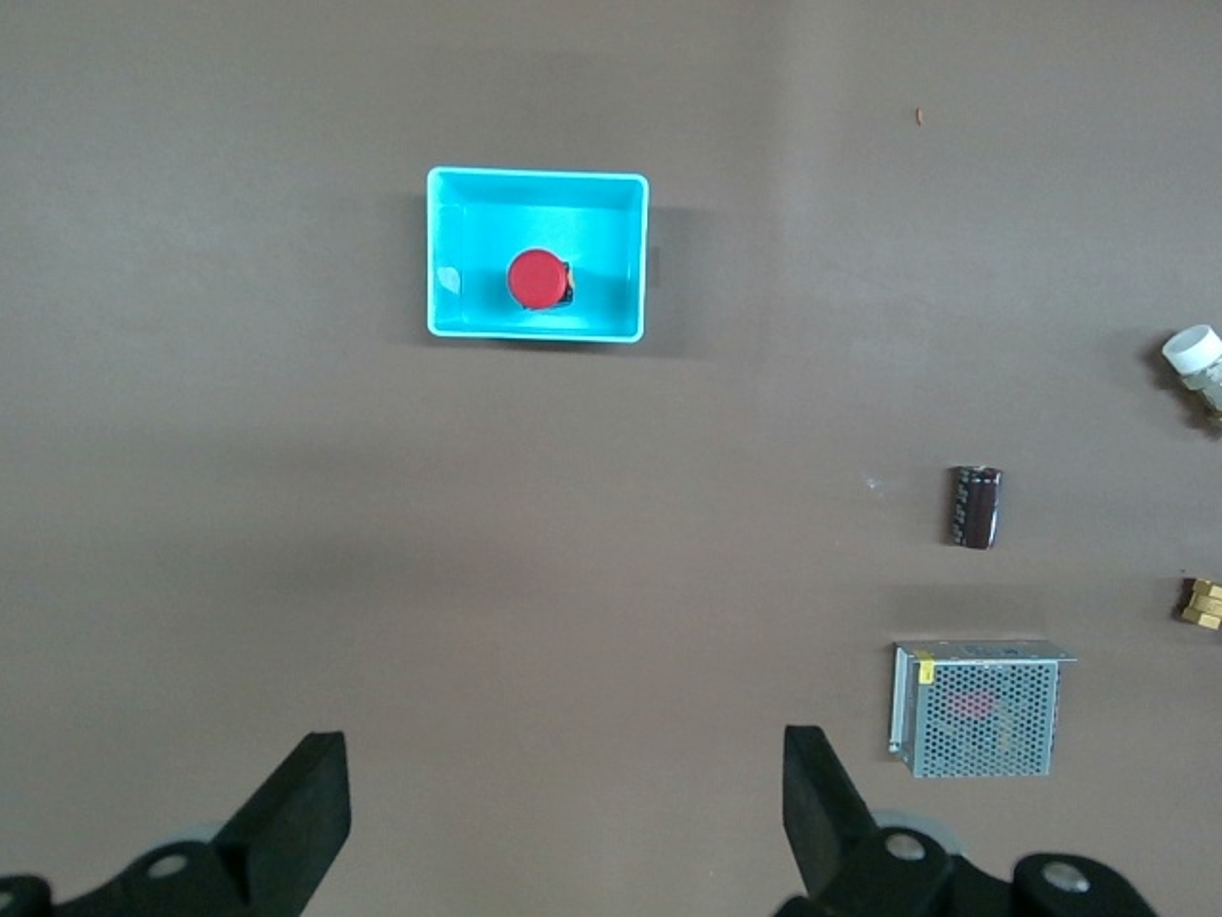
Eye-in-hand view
Q1. The red button — how wide is it in reality?
A1. approximately 0.038 metres

